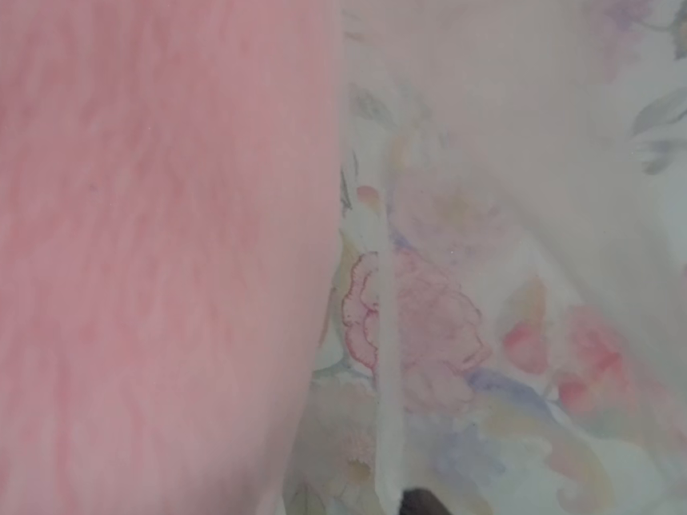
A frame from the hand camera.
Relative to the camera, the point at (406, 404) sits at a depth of 56.5 cm.
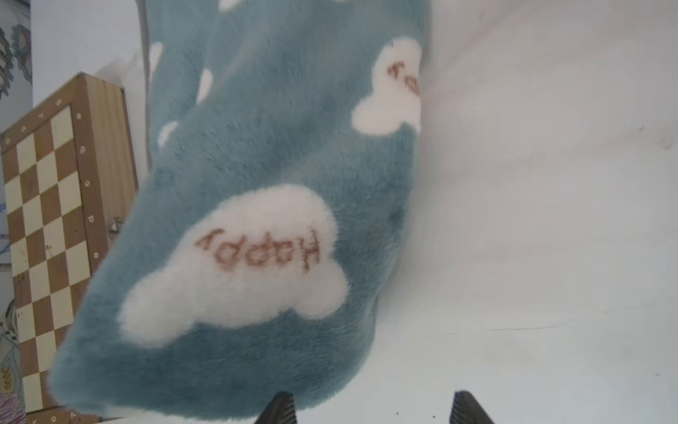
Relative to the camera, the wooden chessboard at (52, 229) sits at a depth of 27.5 cm.
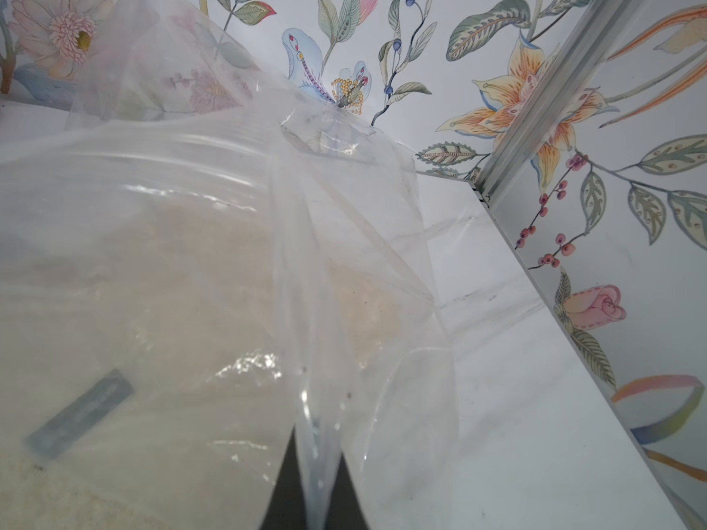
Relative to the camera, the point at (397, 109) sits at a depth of 50.6 cm.
